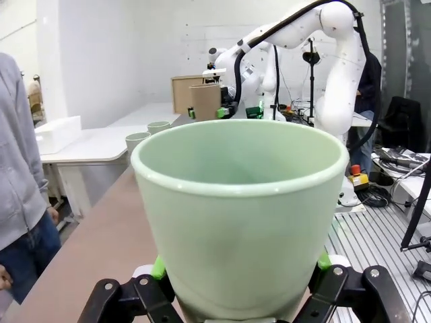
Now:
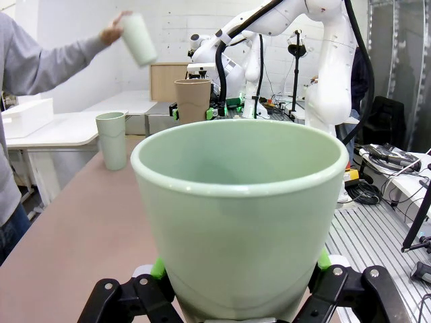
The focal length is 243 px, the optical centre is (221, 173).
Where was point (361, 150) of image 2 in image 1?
[372, 154]
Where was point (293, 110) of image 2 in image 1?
[311, 116]
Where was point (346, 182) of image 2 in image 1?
[356, 186]
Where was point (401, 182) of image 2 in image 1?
[409, 185]
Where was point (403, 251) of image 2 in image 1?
[401, 250]
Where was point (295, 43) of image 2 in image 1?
[309, 50]
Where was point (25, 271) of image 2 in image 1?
[68, 270]
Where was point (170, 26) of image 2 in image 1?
[188, 38]
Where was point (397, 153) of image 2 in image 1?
[408, 155]
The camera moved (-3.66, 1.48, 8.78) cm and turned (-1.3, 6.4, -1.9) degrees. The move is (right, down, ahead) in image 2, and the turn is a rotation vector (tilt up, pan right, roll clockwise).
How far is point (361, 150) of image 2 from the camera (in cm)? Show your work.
Same point in image 1: (372, 154)
Lens distortion: too large to triangulate
Estimated depth ≈ 102.3 cm
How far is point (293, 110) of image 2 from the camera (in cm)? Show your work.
Same point in image 1: (311, 116)
Lens distortion: too large to triangulate
Estimated depth ≈ 203.9 cm
